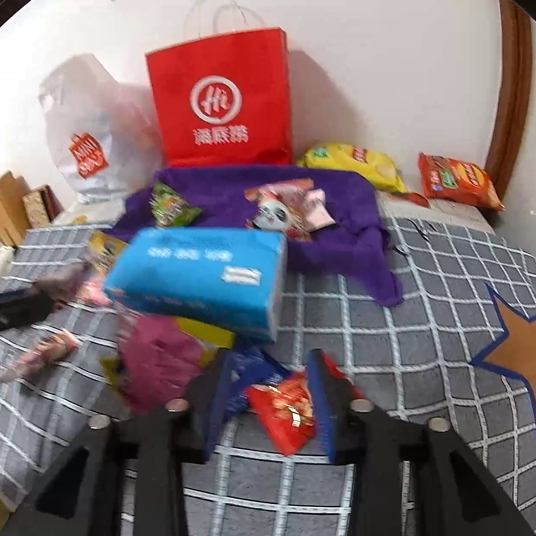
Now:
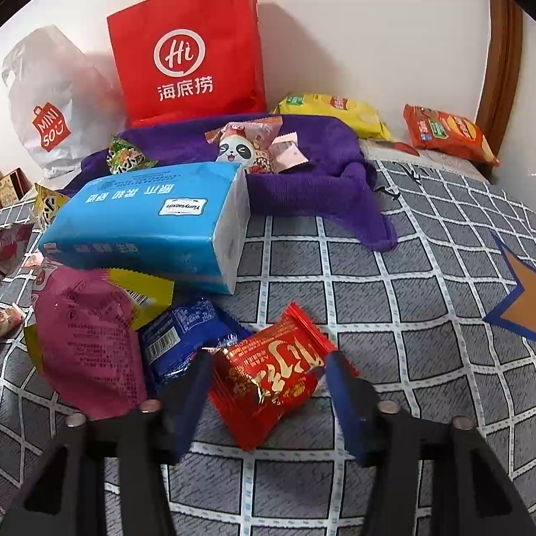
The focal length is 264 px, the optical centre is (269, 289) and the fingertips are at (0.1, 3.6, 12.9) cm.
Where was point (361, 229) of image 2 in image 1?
[375, 288]
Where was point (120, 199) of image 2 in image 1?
[185, 260]
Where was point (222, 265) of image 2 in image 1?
[269, 320]
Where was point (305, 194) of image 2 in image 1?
[332, 259]
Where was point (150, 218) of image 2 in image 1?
[215, 282]
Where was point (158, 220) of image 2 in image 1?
[223, 286]
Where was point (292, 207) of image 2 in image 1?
[321, 268]
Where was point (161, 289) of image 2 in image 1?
[223, 338]
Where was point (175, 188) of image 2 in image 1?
[231, 255]
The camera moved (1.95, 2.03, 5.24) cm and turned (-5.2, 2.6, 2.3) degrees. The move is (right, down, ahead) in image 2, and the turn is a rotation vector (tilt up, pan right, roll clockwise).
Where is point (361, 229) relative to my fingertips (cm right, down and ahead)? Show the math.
In image 1: (375, 288)
Lens distortion: too large to triangulate
Estimated depth ≈ 19.6 cm
Right of the camera ≈ 7.2 cm
Down from the camera ≈ -4.7 cm
Offset = (right, down, depth) − fingertips = (7.2, -4.7, 19.6) − (0.1, 3.6, 12.9) = (7.1, -8.3, 6.7) cm
Between the fingers? no
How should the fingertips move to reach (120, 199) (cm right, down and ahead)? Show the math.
In image 1: (185, 260)
Lens distortion: too large to triangulate
Estimated depth ≈ 15.1 cm
Right of the camera ≈ -10.2 cm
Down from the camera ≈ -6.1 cm
Offset = (right, down, depth) − fingertips = (-10.2, -6.1, 15.1) − (0.1, 3.6, 12.9) = (-10.3, -9.7, 2.2) cm
Between the fingers? no
